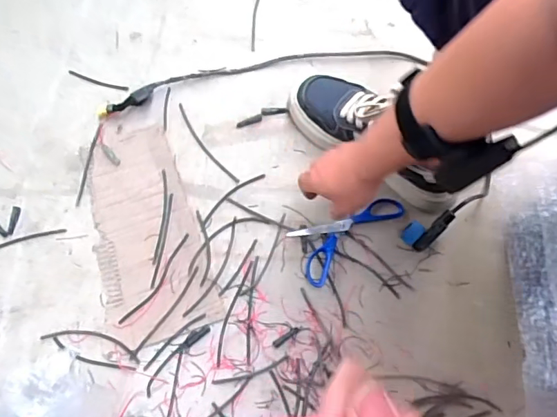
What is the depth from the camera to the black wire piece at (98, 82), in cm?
73.3
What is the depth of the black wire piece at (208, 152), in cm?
70.9
